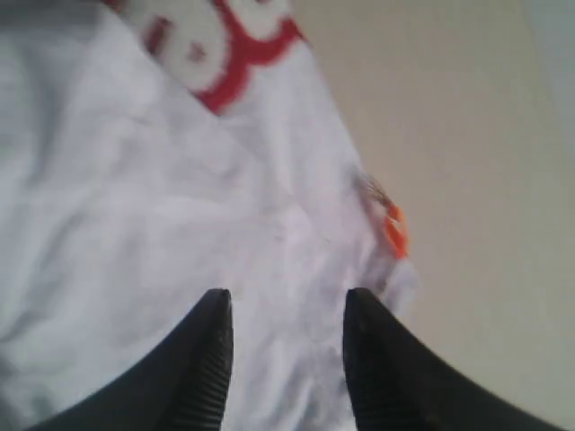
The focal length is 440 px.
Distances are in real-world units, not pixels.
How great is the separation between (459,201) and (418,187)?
0.061 m

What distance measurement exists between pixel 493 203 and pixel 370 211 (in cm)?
17.9

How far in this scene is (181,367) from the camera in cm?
7.8

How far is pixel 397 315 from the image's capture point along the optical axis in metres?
0.327

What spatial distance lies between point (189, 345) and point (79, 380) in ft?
0.410

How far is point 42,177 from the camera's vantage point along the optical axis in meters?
0.164

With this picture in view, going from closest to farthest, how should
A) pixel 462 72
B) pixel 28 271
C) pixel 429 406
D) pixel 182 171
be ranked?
pixel 429 406 < pixel 28 271 < pixel 182 171 < pixel 462 72

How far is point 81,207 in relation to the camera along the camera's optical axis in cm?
17.4

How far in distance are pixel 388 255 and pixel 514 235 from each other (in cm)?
19.9

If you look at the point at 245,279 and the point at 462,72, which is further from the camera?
the point at 462,72

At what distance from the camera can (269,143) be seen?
22.8 cm

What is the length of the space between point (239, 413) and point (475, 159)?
293mm

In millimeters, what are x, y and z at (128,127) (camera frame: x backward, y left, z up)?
(-187, 66, 30)

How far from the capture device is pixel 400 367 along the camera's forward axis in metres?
0.079

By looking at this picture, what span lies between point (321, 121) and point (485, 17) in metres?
0.260

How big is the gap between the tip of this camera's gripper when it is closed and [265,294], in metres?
0.124

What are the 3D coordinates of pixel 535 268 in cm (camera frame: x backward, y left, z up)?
(-47.6, -26.4, -7.5)

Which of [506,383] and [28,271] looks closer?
[28,271]

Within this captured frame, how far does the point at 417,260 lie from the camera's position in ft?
1.133

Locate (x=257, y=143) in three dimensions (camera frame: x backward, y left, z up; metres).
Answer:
(-0.223, 0.015, 0.028)

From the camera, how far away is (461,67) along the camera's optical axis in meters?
0.384

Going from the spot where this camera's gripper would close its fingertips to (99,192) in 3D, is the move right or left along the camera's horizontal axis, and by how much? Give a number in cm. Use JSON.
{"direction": "left", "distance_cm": 7.7}

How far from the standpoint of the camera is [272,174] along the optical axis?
23.4 cm

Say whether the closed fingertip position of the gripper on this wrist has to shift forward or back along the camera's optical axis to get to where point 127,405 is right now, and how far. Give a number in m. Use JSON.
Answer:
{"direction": "back", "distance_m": 0.054}

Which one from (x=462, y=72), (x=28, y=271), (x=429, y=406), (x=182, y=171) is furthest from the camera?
(x=462, y=72)

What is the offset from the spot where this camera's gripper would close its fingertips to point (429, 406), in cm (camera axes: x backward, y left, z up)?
(5.4, -2.0, 0.3)

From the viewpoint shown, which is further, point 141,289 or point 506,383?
point 506,383
